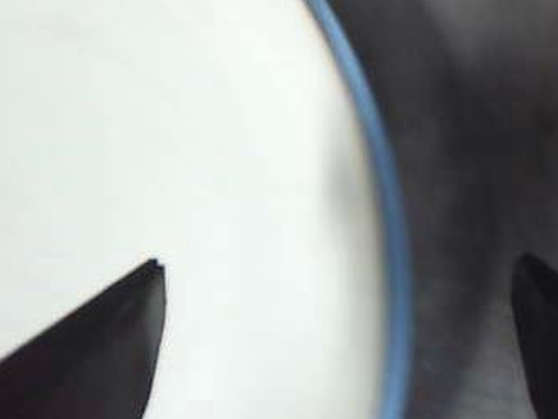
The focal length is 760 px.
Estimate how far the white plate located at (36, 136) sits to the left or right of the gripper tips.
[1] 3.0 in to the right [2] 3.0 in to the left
[2]
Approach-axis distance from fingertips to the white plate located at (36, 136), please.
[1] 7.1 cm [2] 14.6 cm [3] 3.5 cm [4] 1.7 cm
[1]
